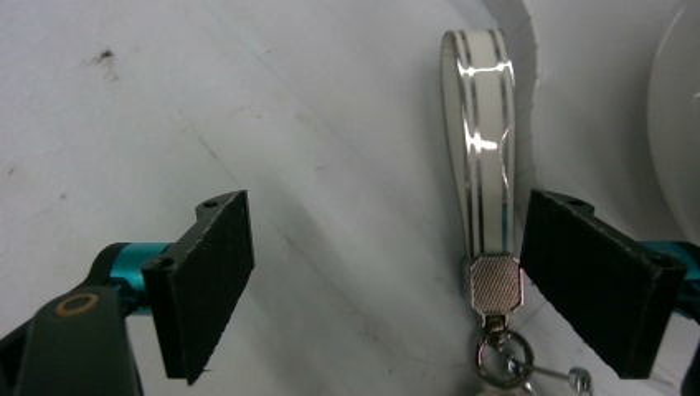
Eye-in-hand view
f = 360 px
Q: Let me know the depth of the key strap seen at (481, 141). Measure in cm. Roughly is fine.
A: 11 cm
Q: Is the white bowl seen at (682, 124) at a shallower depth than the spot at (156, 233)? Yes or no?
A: yes
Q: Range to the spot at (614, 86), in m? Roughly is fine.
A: 0.11 m
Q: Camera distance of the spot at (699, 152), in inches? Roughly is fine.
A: 3 in
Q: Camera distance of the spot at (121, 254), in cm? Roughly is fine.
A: 7 cm
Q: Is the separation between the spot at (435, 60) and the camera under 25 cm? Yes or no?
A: yes
